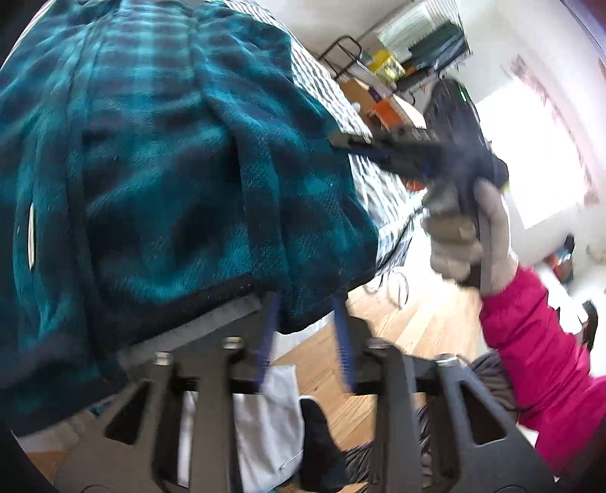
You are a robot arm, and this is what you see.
Prompt: Along the viewing direction, how far away is the spot at (244, 359) (cm)? A rough figure will do. Number only.
Response: 7

Prompt: distance camera the spot at (394, 151)
(Unit: cm) A rough figure will do. Number only.
Response: 16

Prompt: How much extra distance from the camera does the spot at (352, 402) have compared with the spot at (390, 379) (cm)? A rough figure will do. Number only.
Response: 48

Prompt: Between the spot at (205, 243) and the spot at (455, 74), which is nearer the lens?
Response: spot at (205, 243)

Prompt: Give an estimate of the distance between the spot at (183, 93) and the spot at (394, 151). (Unit: cm) A rough figure will do. Number only.
Response: 19

Prompt: What's the distance to the spot at (183, 93) from the camera position (cm)? A rough figure will do. Number only.
Response: 16

